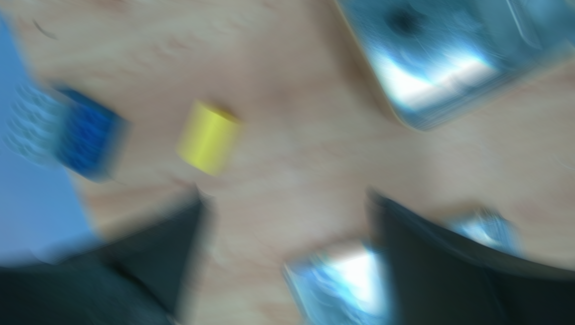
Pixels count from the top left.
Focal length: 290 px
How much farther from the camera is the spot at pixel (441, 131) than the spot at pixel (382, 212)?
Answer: 106 mm
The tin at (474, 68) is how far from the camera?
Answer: 223 mm
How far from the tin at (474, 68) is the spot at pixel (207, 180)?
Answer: 244 mm
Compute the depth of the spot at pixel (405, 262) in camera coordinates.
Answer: 107 mm
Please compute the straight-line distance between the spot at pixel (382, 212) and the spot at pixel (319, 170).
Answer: 130 mm
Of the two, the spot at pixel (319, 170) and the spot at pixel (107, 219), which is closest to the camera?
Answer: The spot at pixel (319, 170)
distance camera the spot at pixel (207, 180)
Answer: 278 mm
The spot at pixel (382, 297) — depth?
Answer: 274 mm
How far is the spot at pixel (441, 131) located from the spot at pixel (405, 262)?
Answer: 167 mm
